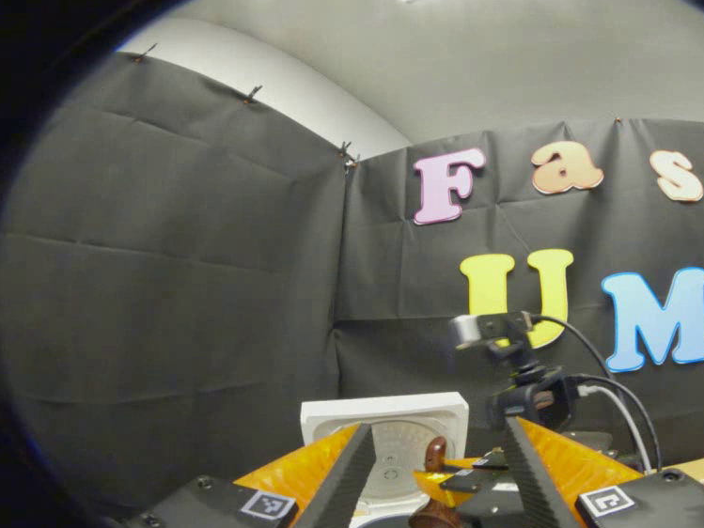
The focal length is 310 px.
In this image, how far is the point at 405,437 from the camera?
0.384 m

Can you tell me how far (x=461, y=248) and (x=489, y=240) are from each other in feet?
0.339

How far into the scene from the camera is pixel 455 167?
1.109 m

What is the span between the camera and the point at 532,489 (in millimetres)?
65

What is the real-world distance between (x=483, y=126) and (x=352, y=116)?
125.1 centimetres

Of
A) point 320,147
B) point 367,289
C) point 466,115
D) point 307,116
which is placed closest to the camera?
point 367,289

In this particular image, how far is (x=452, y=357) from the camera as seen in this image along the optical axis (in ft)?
2.770

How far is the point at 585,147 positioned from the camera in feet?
2.511

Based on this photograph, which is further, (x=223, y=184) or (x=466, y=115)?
(x=466, y=115)

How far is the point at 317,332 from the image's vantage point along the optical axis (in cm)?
109.2

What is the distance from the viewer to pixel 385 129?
2.645m

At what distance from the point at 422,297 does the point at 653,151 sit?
3.478ft

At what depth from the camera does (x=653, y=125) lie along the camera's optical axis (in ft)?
1.859

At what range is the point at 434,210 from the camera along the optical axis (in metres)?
1.091

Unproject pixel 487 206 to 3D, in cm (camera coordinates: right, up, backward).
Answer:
(46.3, 24.3, -96.4)

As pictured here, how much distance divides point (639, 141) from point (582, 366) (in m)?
0.944

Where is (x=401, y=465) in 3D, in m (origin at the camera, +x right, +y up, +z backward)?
(0.058, -0.374, -0.386)

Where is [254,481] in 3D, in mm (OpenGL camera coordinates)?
(-45, -89, -82)

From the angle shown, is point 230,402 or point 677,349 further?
point 230,402

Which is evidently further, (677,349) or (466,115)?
(466,115)

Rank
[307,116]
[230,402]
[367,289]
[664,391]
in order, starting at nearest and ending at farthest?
[664,391]
[230,402]
[367,289]
[307,116]

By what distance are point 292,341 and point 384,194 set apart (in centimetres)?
76.5

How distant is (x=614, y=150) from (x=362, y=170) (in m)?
1.089
